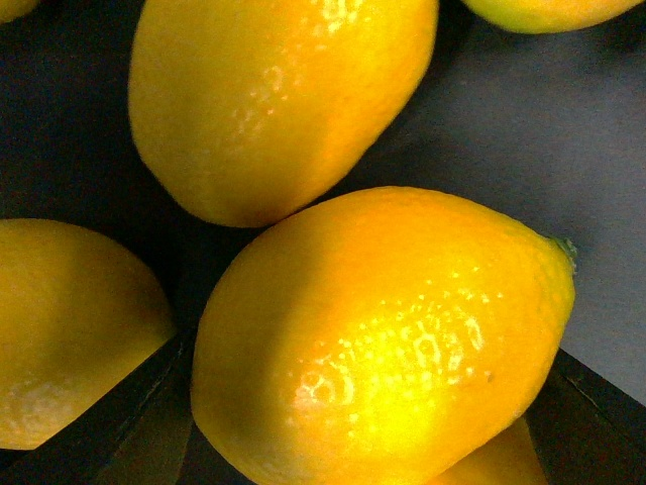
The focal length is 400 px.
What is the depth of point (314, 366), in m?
0.061
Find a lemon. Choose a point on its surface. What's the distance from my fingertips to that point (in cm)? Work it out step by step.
Where the fingertips would meet: at (354, 337), depth ≈ 10.0 cm
Lemon: at (405, 303), depth ≈ 6.3 cm
Forward = object depth - fingertip depth = 6.3 - 10.0 = -3.7 cm
Right of the fingertips ≈ 0.5 cm
Down from the fingertips ≈ -1.4 cm
Straight-line distance = √(forward² + right² + down²) = √((-3.7)² + 0.5² + (-1.4)²) = 4.0 cm
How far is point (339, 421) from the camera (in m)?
0.061
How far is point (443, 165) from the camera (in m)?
0.112
